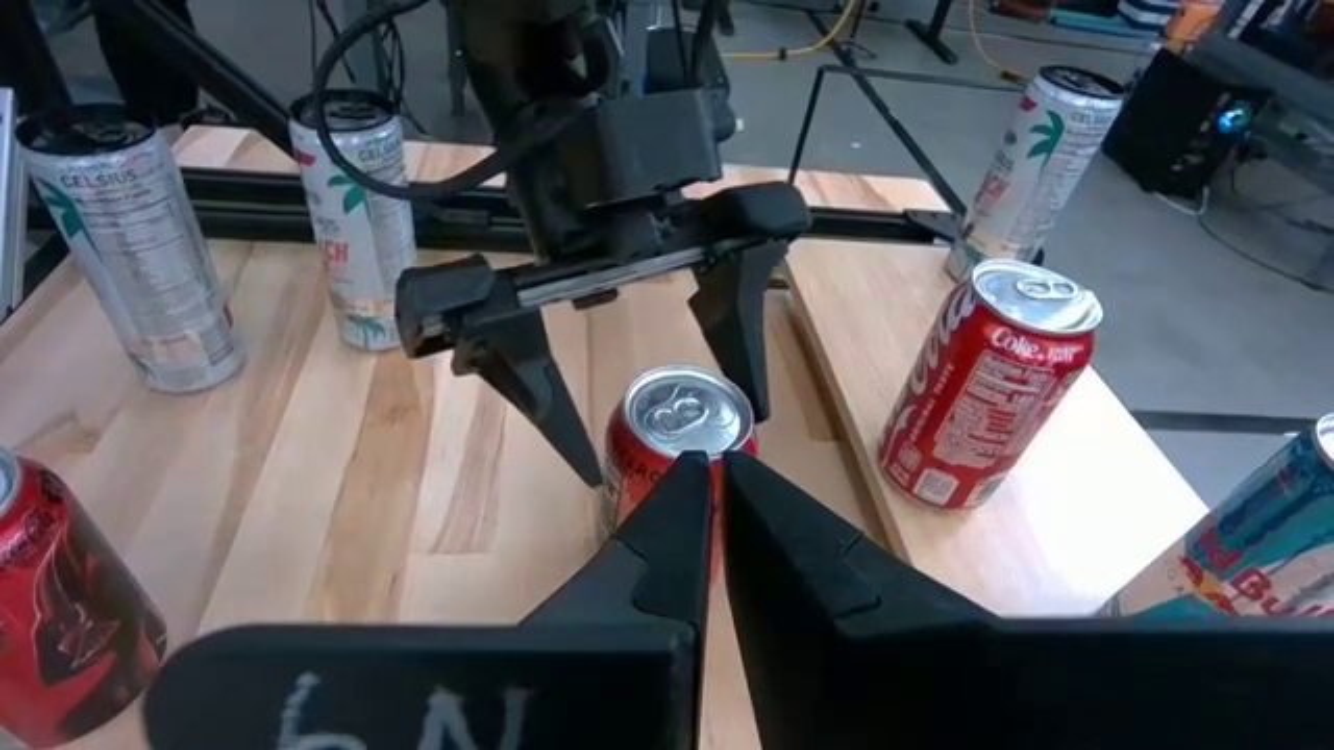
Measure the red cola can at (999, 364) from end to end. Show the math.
Physical span ≈ 12.6 cm
Edges: (931, 503), (1047, 270)
Apparent span = √((1047 - 931)² + (503 - 270)²) = 260 px
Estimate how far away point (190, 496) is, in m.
0.357
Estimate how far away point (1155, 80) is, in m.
2.900
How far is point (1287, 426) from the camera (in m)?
1.864
